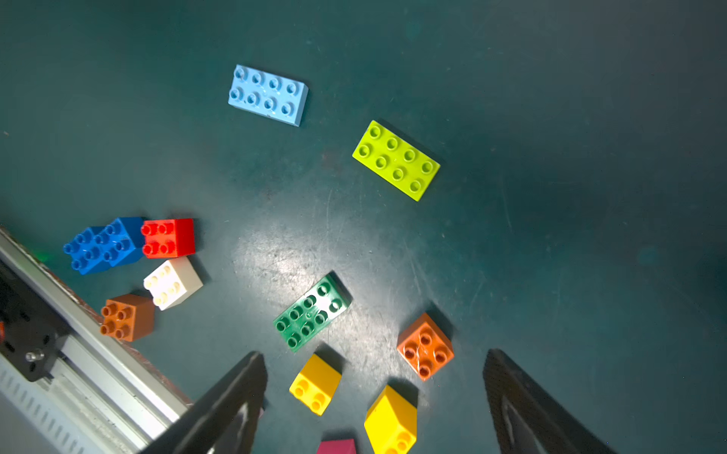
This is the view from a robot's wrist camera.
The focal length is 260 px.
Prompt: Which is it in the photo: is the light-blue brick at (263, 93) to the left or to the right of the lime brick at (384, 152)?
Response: left

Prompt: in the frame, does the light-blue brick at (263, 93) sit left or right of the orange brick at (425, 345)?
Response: left

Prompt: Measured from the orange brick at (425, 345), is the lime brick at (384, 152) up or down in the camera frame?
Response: up

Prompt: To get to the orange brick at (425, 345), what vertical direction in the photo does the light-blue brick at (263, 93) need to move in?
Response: down

